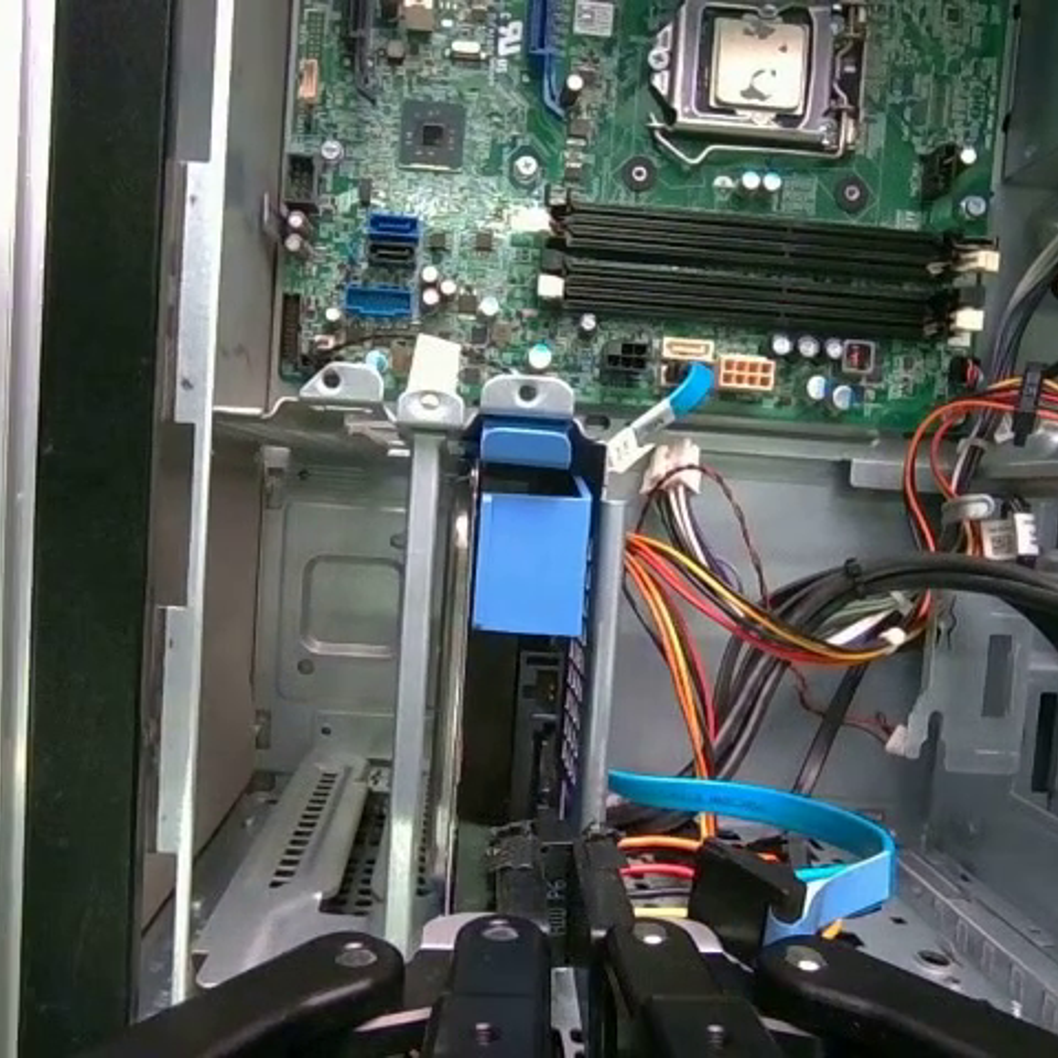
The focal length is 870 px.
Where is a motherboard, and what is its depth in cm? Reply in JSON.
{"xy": [598, 192], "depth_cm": 30.6}
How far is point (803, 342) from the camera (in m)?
0.301
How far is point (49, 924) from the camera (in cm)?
15.0
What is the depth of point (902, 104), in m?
0.309
